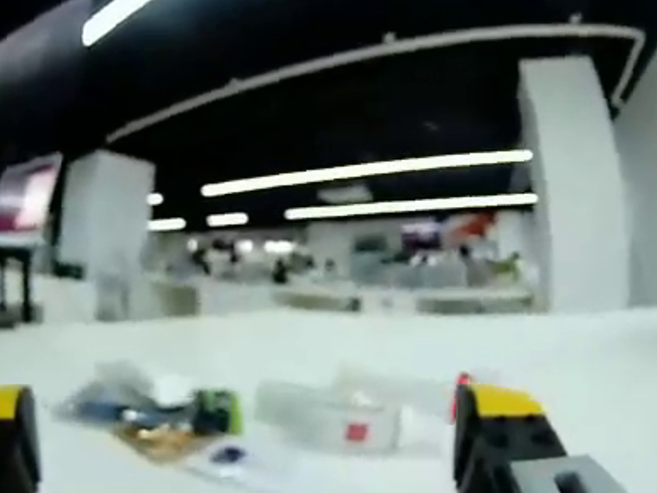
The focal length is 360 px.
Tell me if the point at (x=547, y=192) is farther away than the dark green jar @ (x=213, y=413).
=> Yes
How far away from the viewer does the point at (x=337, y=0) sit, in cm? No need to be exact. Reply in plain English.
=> The estimated depth of the point at (x=337, y=0) from the camera is 230 centimeters.
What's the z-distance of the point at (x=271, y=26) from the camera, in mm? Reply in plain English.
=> The estimated depth of the point at (x=271, y=26) from the camera is 2591 millimeters.
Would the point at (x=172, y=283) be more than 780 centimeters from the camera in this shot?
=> No
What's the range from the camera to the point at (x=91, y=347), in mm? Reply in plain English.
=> The point at (x=91, y=347) is at a depth of 467 millimeters.
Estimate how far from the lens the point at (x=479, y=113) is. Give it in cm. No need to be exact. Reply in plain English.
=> From the viewpoint of this photo, the point at (x=479, y=113) is 364 centimeters away.
